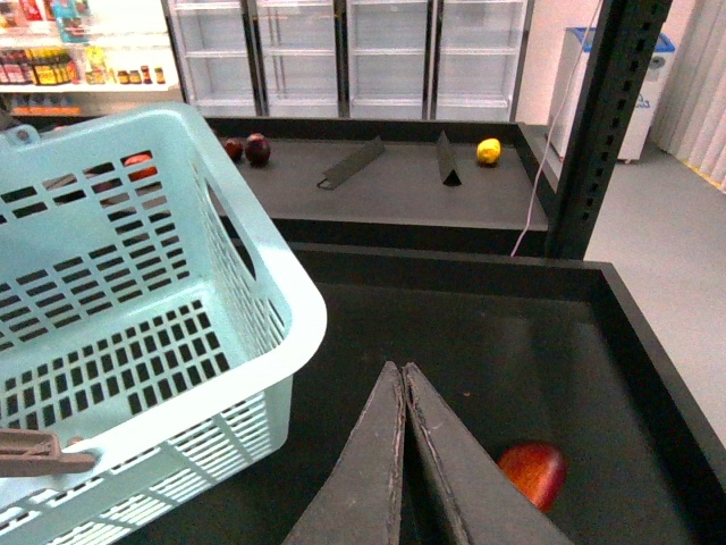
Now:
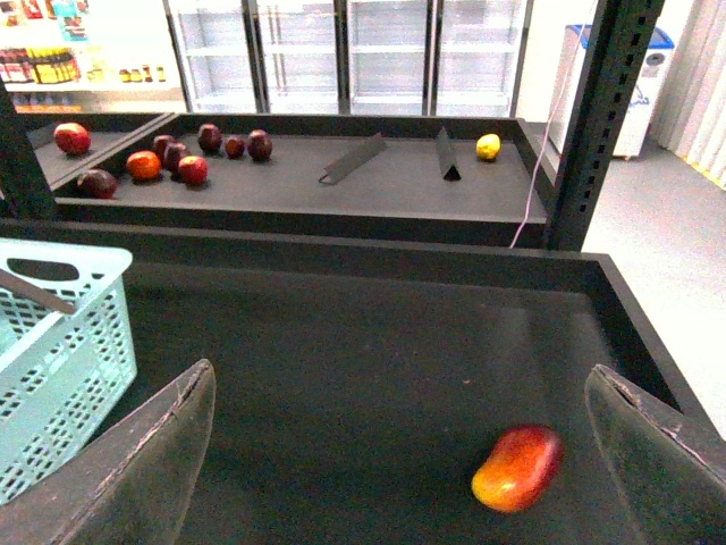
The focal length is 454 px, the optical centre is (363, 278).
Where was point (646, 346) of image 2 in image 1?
[650, 359]
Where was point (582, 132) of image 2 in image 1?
[585, 139]
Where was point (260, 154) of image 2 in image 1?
[258, 158]
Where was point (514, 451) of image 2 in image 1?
[516, 470]
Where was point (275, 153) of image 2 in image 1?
[273, 157]
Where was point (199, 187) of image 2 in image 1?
hidden
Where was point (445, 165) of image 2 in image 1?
[445, 169]
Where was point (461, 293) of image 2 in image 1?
[461, 302]
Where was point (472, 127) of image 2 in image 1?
[472, 131]
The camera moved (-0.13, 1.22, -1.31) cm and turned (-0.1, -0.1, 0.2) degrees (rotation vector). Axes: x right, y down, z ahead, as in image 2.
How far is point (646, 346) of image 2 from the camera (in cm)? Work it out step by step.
In image 1: (650, 359)
Lens distortion: small
Without the rotation = (650, 359) rotated by (0.1, 0.1, -0.2) degrees = (651, 357)
Shift in y = 357 − 346 = 11 px
Pixels from centre = 357 − 278 = 79 px
Depth = (focal length × move down − pixels from centre × move ahead) / shift = (454 × 1.22 − 79 × (-1.31)) / 11 = (553.88 − (-103.49)) / 11 = 657.37 / 11 = 59.8 cm
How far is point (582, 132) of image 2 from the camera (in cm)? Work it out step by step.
In image 1: (585, 139)
Lens distortion: small
Without the rotation = (585, 139) rotated by (0.1, 0.1, -0.2) degrees = (586, 137)
Shift in y = 137 − 132 = 5 px, too small to triangulate
Estimated depth ≈ 68.6 cm
